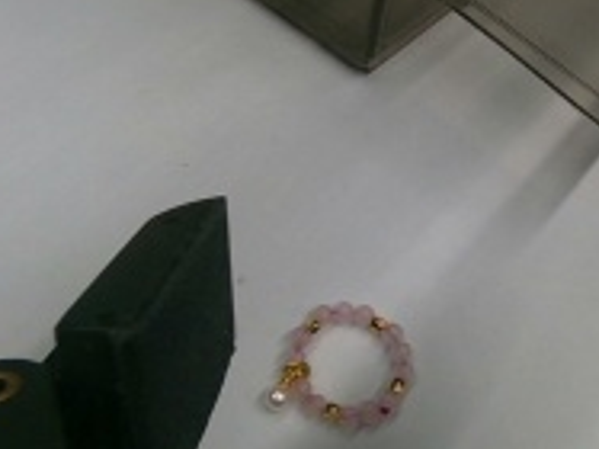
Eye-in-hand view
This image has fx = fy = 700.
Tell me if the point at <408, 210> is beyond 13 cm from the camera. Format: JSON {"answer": true}
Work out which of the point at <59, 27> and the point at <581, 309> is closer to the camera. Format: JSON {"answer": "point at <581, 309>"}
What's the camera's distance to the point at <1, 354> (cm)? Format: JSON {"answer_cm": 14.8}
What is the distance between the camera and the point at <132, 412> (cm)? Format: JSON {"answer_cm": 6.8}
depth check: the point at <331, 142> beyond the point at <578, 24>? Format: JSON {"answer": true}
